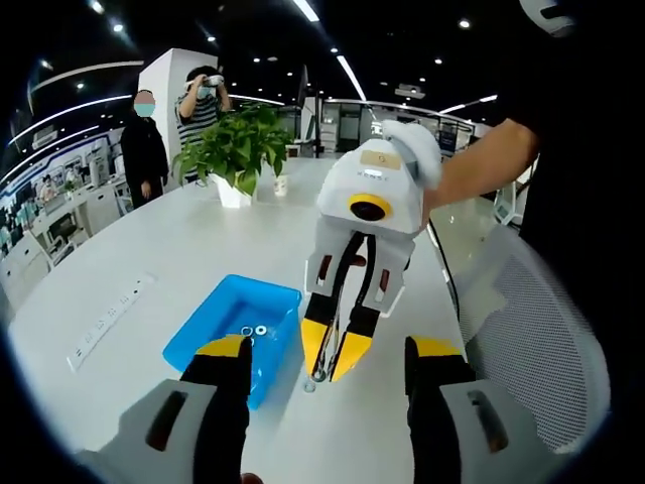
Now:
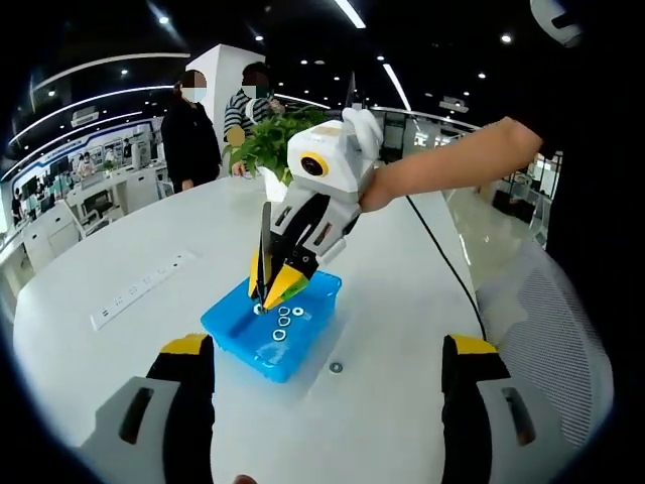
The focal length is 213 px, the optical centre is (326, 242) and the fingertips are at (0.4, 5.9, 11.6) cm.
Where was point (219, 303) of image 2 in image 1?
[180, 330]
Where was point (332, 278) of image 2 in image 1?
[291, 292]
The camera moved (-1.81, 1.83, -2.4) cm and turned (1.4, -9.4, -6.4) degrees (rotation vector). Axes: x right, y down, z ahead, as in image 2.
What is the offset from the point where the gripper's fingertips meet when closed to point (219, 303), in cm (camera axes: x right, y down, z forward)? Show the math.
Same point in image 1: (180, 330)
Lens distortion: too large to triangulate
Depth by eye ≈ 23.8 cm
Right of the camera ≈ -13.6 cm
Down from the camera ≈ 7.6 cm
Offset = (right, down, depth) - fingertips = (-13.6, 7.6, 23.8) - (0.4, 5.9, 11.6) = (-14.0, 1.7, 12.2) cm
Between the fingers? no
